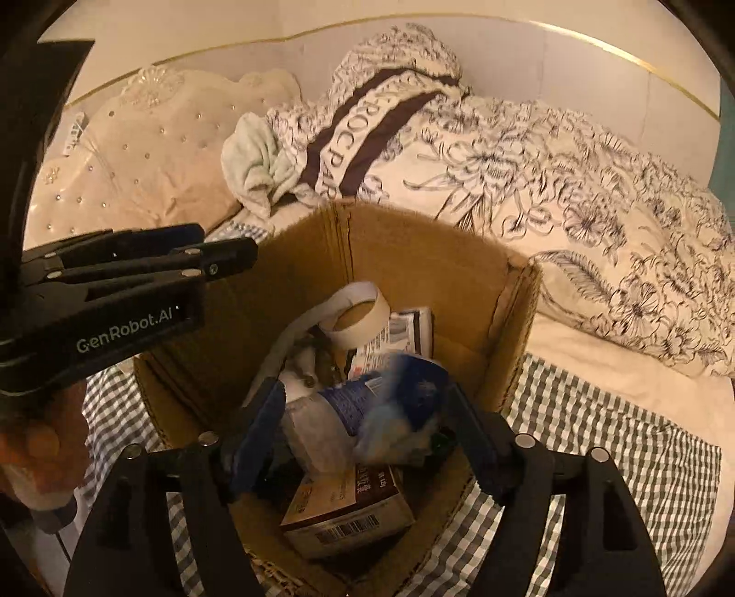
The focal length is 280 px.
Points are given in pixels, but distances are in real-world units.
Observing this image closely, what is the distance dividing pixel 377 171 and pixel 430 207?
9.7 cm

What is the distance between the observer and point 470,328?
0.299m

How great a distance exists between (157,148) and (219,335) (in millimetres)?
1167

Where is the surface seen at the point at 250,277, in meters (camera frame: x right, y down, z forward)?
(-0.106, -0.028, 0.243)

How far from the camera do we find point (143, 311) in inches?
2.46

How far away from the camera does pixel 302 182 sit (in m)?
0.537

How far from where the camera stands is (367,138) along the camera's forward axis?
1.229 ft

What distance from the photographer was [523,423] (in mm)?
257

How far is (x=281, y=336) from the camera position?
11.87 inches

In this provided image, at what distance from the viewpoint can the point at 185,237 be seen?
0.490 feet

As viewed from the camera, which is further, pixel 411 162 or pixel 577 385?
pixel 411 162

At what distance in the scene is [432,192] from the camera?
34.9cm

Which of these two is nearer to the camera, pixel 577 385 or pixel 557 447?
pixel 557 447

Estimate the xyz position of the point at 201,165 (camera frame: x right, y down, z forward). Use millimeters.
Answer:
(-411, -354, 550)

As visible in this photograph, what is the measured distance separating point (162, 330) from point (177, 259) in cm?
3.2

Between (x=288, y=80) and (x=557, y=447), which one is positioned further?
(x=288, y=80)

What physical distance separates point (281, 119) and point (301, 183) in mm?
150

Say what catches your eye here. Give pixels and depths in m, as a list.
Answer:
- brown carton [349,505]: 0.128 m
- blue tissue pack [404,404]: 0.171 m
